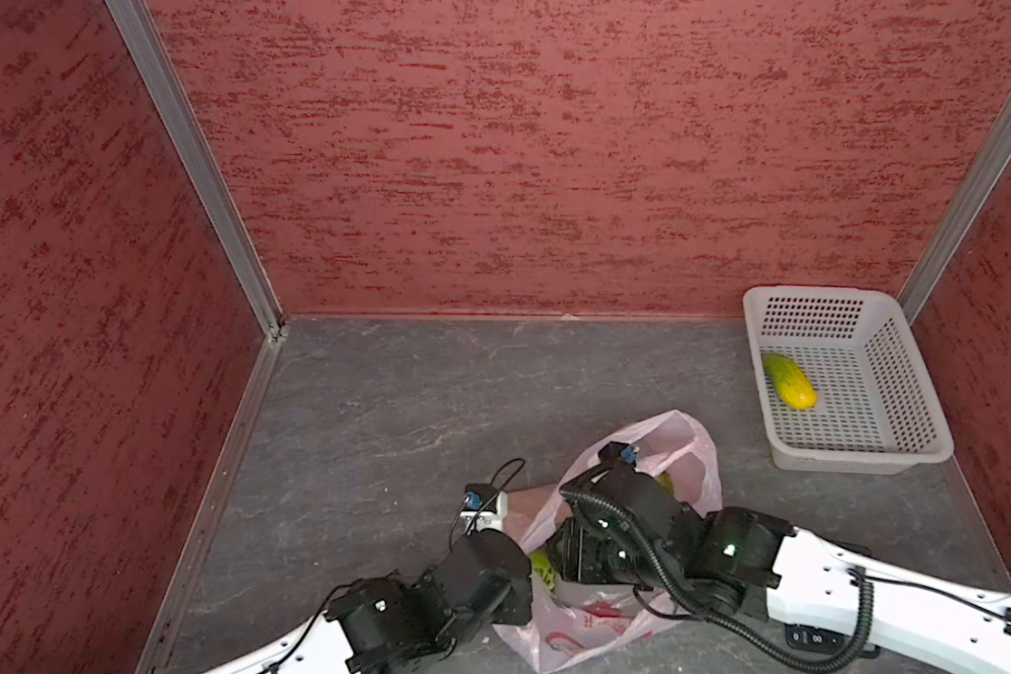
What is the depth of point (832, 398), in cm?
112.2
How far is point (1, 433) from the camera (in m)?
0.66
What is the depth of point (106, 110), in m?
0.82
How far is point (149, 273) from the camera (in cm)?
90.0
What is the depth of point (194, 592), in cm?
90.8
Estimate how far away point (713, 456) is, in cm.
79.8
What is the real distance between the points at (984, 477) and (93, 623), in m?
1.27
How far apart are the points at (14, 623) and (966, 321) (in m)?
1.35
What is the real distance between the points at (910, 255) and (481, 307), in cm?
78.9
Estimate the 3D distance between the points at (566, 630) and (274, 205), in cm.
81.3
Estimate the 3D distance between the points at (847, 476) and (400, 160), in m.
0.85
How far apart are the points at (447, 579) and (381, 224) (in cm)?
71.7
